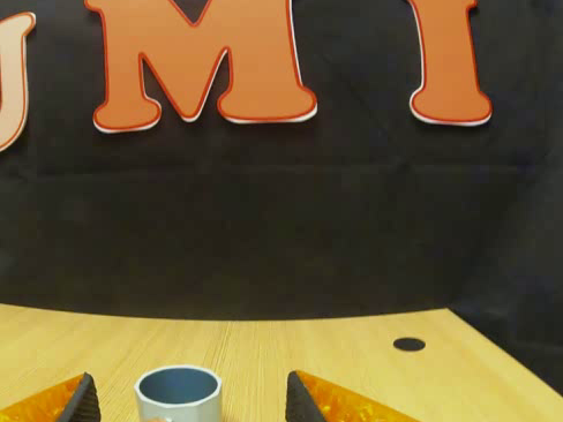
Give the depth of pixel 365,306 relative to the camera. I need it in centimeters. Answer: 65.2
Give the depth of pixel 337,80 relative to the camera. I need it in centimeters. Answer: 54.9
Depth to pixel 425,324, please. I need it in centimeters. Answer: 58.0
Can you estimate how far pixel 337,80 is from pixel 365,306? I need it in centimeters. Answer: 44.0
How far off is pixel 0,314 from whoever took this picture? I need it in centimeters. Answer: 57.5
